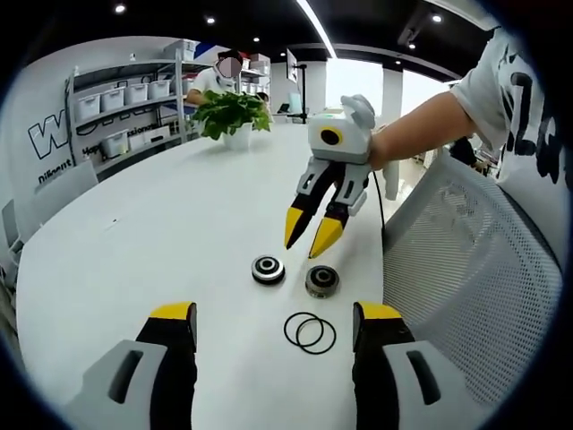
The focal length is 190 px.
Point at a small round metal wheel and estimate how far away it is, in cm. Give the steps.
Position in the image: (267, 269)
Edges: (252, 270), (285, 270)
Size in pixels = 285 - 252 = 33 px
Actual size ≈ 4.2 cm
Distance = focal length × actual size / size in pixels = 190 × 4.2 / 33 = 24.2 cm
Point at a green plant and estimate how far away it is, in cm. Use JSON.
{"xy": [227, 111], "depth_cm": 69.5}
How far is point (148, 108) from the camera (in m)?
1.818
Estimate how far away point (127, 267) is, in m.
0.243
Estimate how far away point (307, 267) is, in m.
0.259
